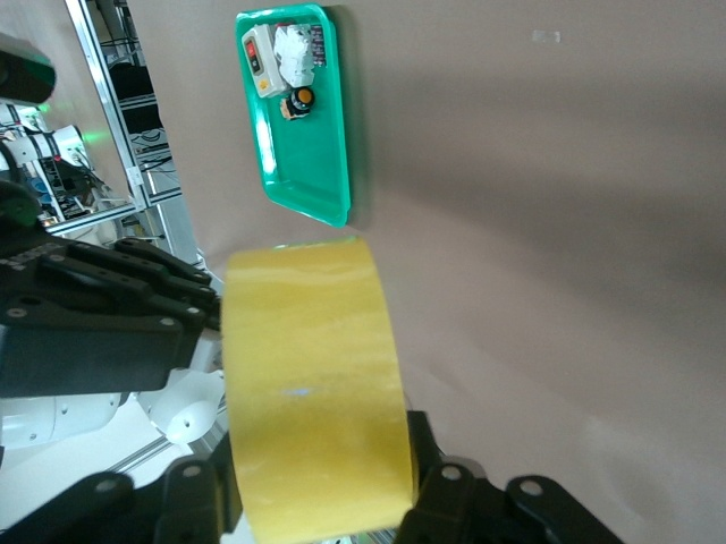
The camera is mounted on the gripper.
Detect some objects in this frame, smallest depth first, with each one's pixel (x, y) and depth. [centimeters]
- white crumpled plastic object: [293, 43]; 63.9 cm
- white device with red button: [258, 43]; 68.1 cm
- green plastic tray: [303, 163]; 80.9 cm

